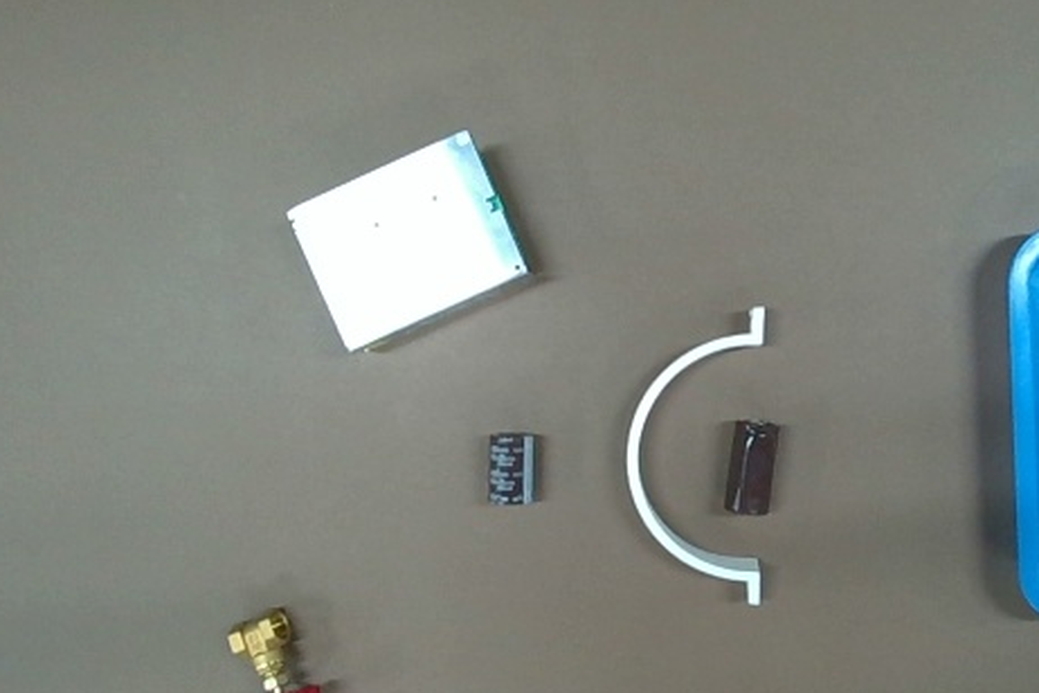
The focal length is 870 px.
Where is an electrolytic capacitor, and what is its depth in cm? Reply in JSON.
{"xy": [745, 464], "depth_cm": 58.1}
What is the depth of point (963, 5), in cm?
57.1
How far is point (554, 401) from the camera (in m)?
0.606
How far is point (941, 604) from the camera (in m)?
0.610
